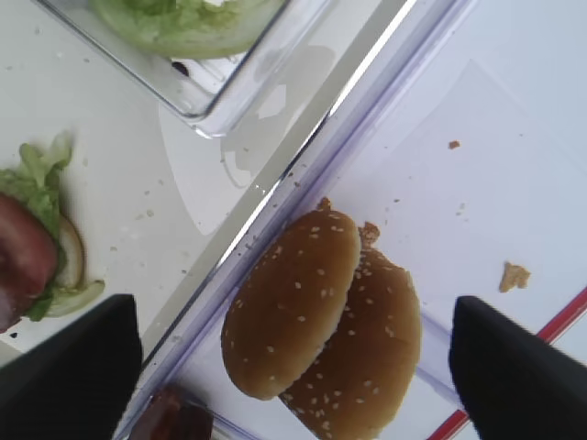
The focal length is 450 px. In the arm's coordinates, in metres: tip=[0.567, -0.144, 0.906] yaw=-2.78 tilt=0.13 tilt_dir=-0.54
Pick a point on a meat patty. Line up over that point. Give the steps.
Meat patty: pixel (27, 247)
Spot straight below the gripper: (307, 241)
Error right in the picture ≈ -0.136 m
Error up in the picture ≈ -0.016 m
Picture right, in the arm's axes = (cos(yaw), sin(yaw)) = (cos(-2.78), sin(-2.78)) = (-0.935, -0.354)
Picture up, in the arm's axes = (-sin(yaw), cos(yaw)) = (0.354, -0.935)
Move = error right × picture right + error up × picture up = -0.136 × (-0.935, -0.354) + (-0.016) × (0.354, -0.935) = (0.121, 0.063) m
Goal = tip + move = (0.567, -0.144) + (0.121, 0.063) = (0.688, -0.081) m
Length of the move = √(0.121² + 0.063²) = 0.136 m
Lined up already (within 0.02 m)? 0.136 ≥ 0.02, so no
